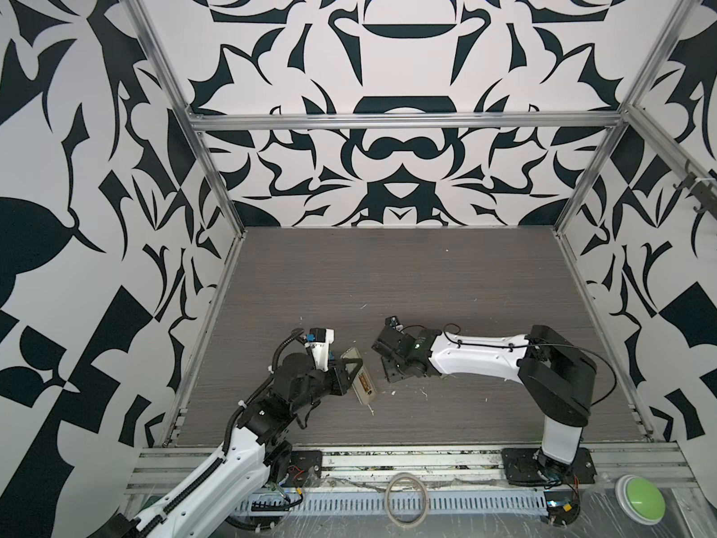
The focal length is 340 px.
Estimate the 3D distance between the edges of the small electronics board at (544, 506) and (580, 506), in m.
0.070
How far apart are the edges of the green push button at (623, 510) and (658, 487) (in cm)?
9.1
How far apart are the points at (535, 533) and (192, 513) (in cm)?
64.2
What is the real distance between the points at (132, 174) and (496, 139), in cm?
94.5
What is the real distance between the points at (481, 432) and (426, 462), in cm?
14.8
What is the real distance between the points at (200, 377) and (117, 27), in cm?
82.3
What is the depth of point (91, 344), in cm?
64.2
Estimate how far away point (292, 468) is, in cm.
74.5
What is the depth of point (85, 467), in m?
0.606
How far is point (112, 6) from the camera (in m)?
0.695
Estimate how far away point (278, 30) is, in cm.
78.6
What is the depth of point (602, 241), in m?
1.051
